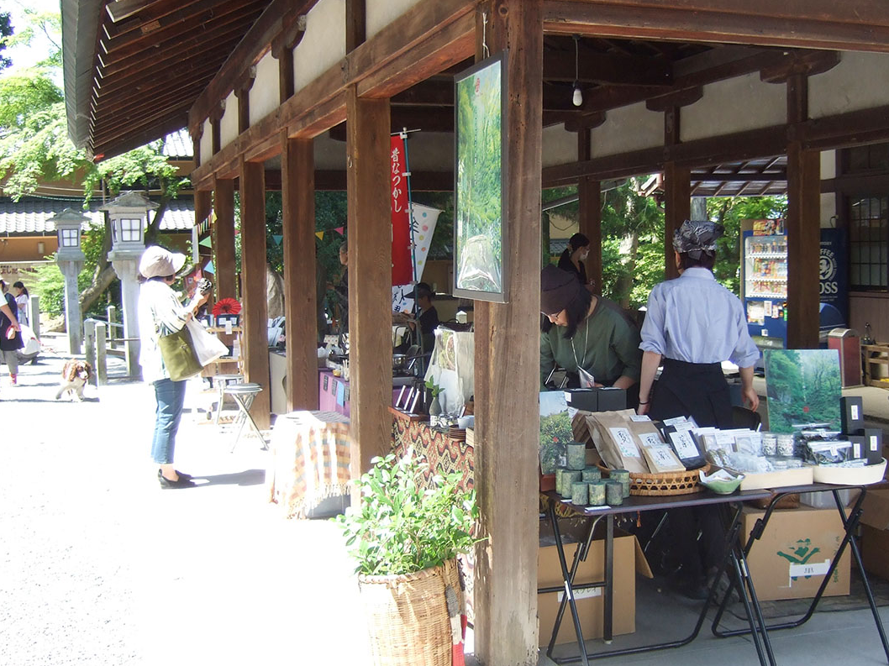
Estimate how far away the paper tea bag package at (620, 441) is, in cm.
405.9
